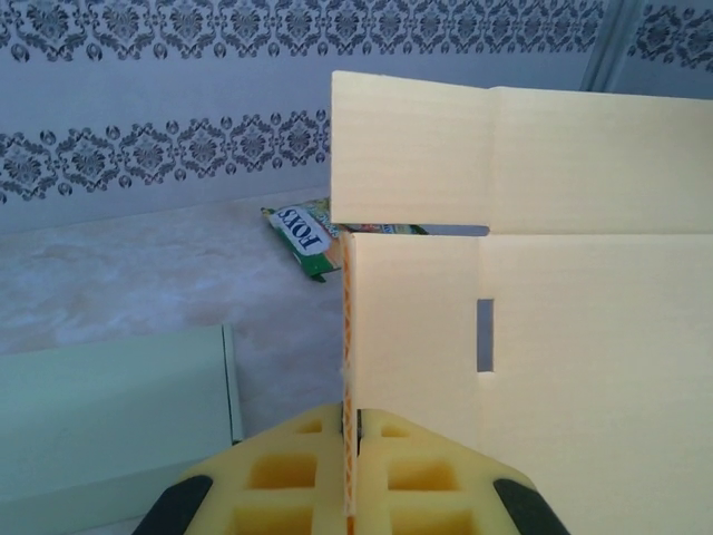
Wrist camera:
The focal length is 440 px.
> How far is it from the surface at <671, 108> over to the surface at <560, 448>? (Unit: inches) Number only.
3.9
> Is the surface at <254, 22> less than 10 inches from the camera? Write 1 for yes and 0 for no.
0
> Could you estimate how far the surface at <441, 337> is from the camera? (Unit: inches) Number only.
4.4
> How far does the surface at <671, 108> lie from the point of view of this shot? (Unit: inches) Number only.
4.8
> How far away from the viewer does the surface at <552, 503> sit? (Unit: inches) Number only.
4.9
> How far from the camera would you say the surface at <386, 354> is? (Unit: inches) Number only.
4.2
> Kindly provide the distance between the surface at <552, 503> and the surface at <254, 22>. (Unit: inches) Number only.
19.7
